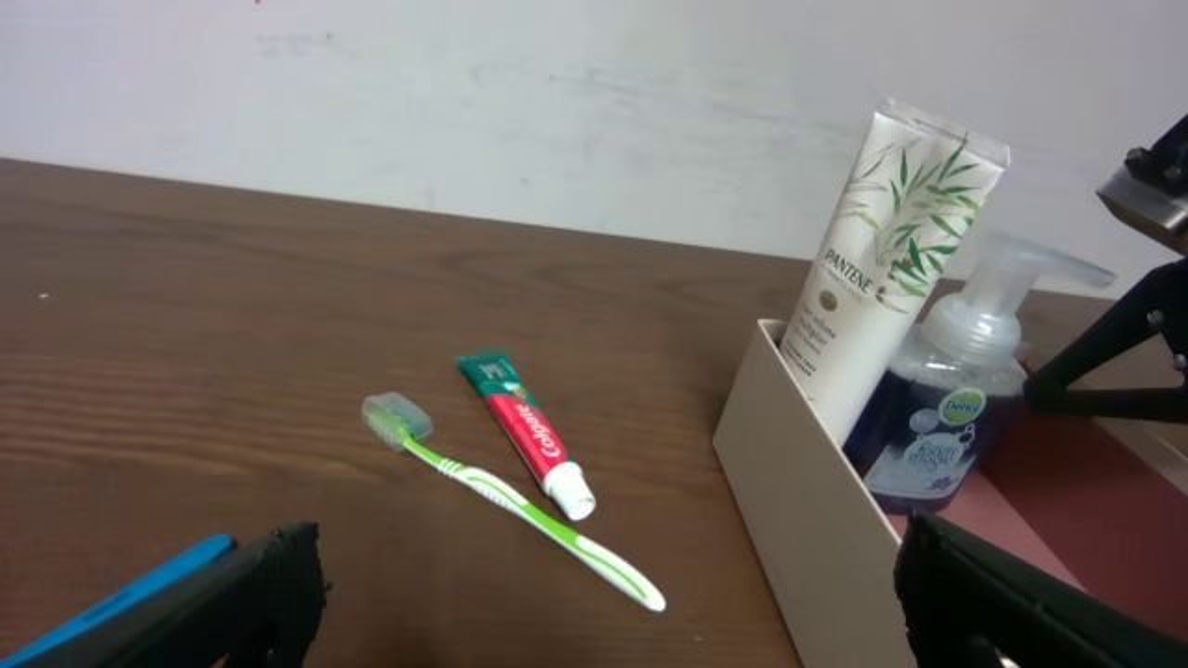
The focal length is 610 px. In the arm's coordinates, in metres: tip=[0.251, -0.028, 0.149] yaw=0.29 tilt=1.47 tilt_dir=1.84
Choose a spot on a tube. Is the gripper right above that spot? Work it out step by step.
Tube: pixel (930, 166)
Where the gripper would land: below the picture
Offset right in the picture: about 0.127 m
Offset up in the picture: about 0.175 m
Picture right, in the arm's axes = (cos(yaw), sin(yaw)) = (cos(0.29), sin(0.29)) = (0.958, 0.286)
Picture up, in the arm's axes = (-sin(yaw), cos(yaw)) = (-0.286, 0.958)
Move = offset right * picture right + offset up * picture up = 0.127 * (0.958, 0.286) + 0.175 * (-0.286, 0.958) = (0.072, 0.204) m
Target = tip + move = (0.251, -0.028) + (0.072, 0.204) = (0.323, 0.176) m
Distance to move = sqrt(0.072^2 + 0.204^2) = 0.216 m
Lined up (within 0.02 m)? 0.216 >= 0.02, so no
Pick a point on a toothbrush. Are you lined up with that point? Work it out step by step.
Toothbrush: pixel (398, 420)
Where the gripper would land: below the picture
Offset right in the picture: about -0.078 m
Offset up in the picture: about 0.189 m
Picture right, in the arm's axes = (cos(yaw), sin(yaw)) = (cos(0.29), sin(0.29)) = (0.958, 0.286)
Picture up, in the arm's axes = (-sin(yaw), cos(yaw)) = (-0.286, 0.958)
Move = offset right * picture right + offset up * picture up = -0.078 * (0.958, 0.286) + 0.189 * (-0.286, 0.958) = (-0.129, 0.159) m
Target = tip + move = (0.251, -0.028) + (-0.129, 0.159) = (0.122, 0.131) m
Distance to move = sqrt((-0.129)^2 + 0.159^2) = 0.205 m
Lined up (within 0.02 m)? 0.205 >= 0.02, so no
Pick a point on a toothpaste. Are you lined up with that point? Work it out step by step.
Toothpaste: pixel (489, 370)
Where the gripper would land: below the picture
Offset right in the picture: about -0.038 m
Offset up in the picture: about 0.245 m
Picture right, in the arm's axes = (cos(yaw), sin(yaw)) = (cos(0.29), sin(0.29)) = (0.958, 0.286)
Picture up, in the arm's axes = (-sin(yaw), cos(yaw)) = (-0.286, 0.958)
Move = offset right * picture right + offset up * picture up = -0.038 * (0.958, 0.286) + 0.245 * (-0.286, 0.958) = (-0.106, 0.224) m
Target = tip + move = (0.251, -0.028) + (-0.106, 0.224) = (0.145, 0.196) m
Distance to move = sqrt((-0.106)^2 + 0.224^2) = 0.248 m
Lined up (within 0.02 m)? 0.248 >= 0.02, so no
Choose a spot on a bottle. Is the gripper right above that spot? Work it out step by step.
Bottle: pixel (947, 399)
Where the gripper would land: below the picture
Offset right in the picture: about 0.195 m
Offset up in the picture: about 0.177 m
Picture right, in the arm's axes = (cos(yaw), sin(yaw)) = (cos(0.29), sin(0.29)) = (0.958, 0.286)
Picture up, in the arm's axes = (-sin(yaw), cos(yaw)) = (-0.286, 0.958)
Move = offset right * picture right + offset up * picture up = 0.195 * (0.958, 0.286) + 0.177 * (-0.286, 0.958) = (0.136, 0.225) m
Target = tip + move = (0.251, -0.028) + (0.136, 0.225) = (0.387, 0.197) m
Distance to move = sqrt(0.136^2 + 0.225^2) = 0.263 m
Lined up (within 0.02 m)? 0.263 >= 0.02, so no
